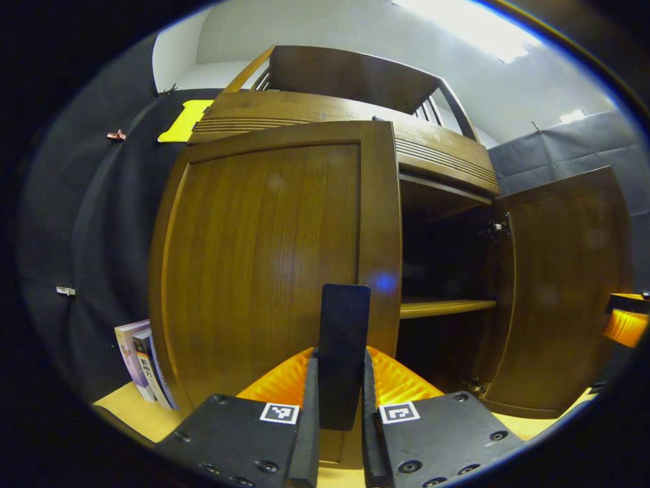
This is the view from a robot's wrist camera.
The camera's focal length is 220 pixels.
Along the camera's viewing axis, point (x=473, y=272) is 15.0 inches out.
The 3D distance between point (x=313, y=106) and point (x=300, y=345) comes to 14.9 inches.
The estimated depth of point (x=232, y=212) from the camera is 8.1 inches.
In this image, the depth of point (x=293, y=95) is roughly 11.5 inches.
Point (x=473, y=272) lies at a distance from point (x=293, y=95) of about 20.8 inches.
Along the camera's viewing axis, point (x=396, y=204) is 7.1 inches out.
Of the pair point (x=300, y=345) and point (x=313, y=106), the one farther out is point (x=313, y=106).
The estimated depth of point (x=422, y=288) from the camera is 22.1 inches.
